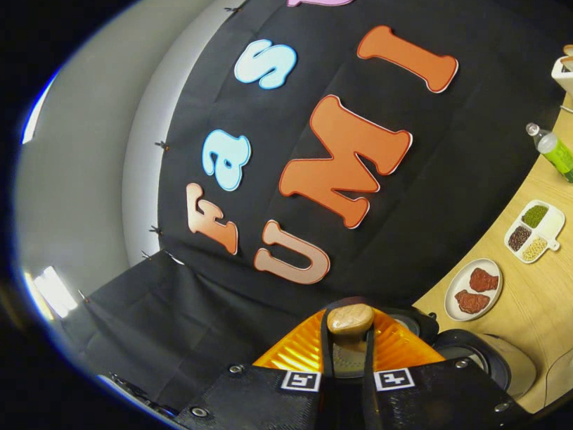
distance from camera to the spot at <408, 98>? 46.4cm
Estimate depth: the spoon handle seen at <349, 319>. 10.5cm
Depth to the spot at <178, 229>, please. 113.7cm
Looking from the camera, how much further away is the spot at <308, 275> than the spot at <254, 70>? 30.1cm
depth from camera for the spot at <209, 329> 86.7cm
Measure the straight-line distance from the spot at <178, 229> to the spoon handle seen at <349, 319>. 121.2cm
